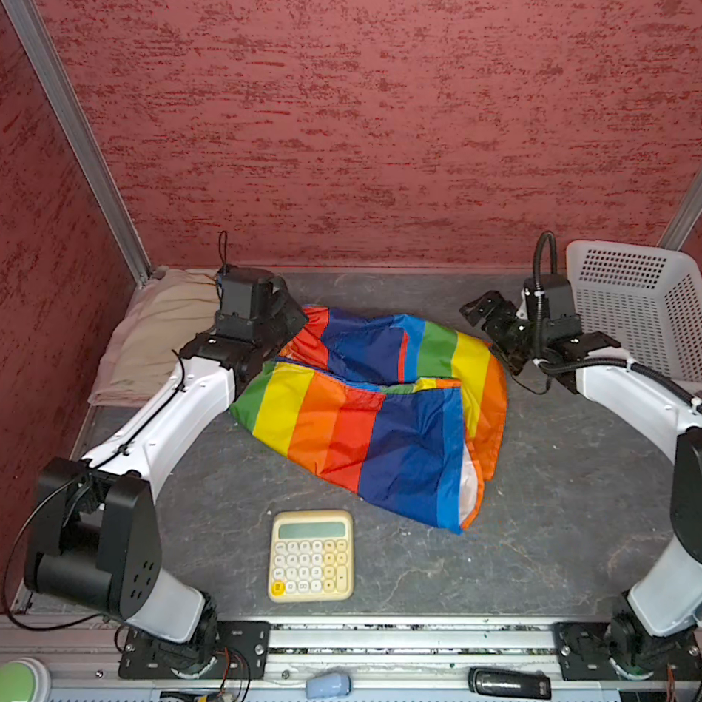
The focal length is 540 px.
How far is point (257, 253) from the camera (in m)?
1.236
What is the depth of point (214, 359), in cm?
61.2
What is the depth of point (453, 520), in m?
0.838
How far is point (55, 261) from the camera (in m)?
0.949
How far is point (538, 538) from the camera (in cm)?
86.5
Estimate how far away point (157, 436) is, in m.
0.501
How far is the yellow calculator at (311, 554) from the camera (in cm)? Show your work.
Actual span ≈ 13.0 cm
Endpoints: (269, 554), (353, 554)
Span in pixels = 353 − 269 = 84 px
Distance = focal length × actual span ÷ span in pixels = 540 × 13.0 ÷ 84 = 83.6 cm
